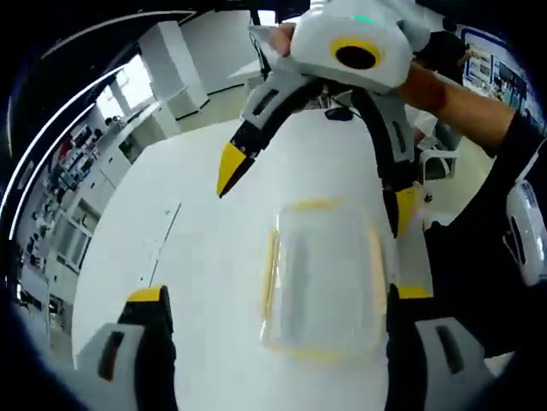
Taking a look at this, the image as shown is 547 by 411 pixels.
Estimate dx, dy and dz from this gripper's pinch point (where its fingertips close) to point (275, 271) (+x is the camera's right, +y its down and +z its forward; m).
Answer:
(-0.001, 0.061, 0.165)

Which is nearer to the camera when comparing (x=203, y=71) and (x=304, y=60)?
(x=304, y=60)

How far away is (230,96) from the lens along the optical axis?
136.56 inches

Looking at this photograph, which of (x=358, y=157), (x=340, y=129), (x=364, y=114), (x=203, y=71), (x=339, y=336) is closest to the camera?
(x=364, y=114)

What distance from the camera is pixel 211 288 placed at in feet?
0.954

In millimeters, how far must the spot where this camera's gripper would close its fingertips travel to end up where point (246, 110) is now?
129

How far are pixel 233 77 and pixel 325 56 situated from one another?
214.8cm

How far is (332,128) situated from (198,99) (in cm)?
412.2

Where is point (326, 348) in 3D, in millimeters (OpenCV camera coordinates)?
(70, 210, 194)

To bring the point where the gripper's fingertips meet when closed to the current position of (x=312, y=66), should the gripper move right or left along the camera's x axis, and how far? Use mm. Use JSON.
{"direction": "right", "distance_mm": 26}

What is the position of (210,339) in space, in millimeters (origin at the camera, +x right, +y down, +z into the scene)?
(-116, 231, 230)

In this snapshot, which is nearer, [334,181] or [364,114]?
[364,114]

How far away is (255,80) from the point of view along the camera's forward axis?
1889mm

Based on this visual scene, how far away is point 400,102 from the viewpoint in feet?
0.357

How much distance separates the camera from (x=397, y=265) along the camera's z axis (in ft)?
0.791

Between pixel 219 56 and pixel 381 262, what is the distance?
16.373ft

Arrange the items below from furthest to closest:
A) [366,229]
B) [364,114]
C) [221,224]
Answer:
[221,224]
[366,229]
[364,114]

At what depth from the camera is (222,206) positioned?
40.5 cm

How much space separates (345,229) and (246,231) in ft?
0.621

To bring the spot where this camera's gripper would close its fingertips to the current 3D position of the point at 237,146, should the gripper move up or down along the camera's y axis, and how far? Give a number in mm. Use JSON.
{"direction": "up", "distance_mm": 98}

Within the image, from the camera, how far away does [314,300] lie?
246mm

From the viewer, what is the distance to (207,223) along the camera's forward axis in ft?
1.264

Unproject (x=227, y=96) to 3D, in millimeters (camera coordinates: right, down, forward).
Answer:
(-1160, -2495, 3511)

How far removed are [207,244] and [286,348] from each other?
0.254 meters

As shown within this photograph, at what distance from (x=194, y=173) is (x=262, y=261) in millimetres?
377

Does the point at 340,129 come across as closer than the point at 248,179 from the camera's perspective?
No

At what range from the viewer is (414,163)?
12.1 cm
